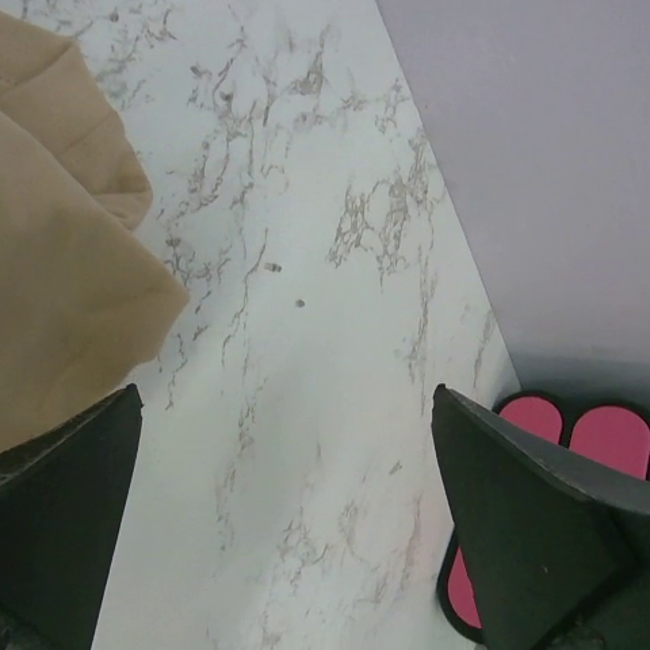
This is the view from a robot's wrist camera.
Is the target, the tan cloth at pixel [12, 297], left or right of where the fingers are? left
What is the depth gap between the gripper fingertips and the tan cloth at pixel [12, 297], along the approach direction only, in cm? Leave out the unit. 2.4
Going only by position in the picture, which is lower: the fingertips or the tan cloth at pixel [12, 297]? the fingertips
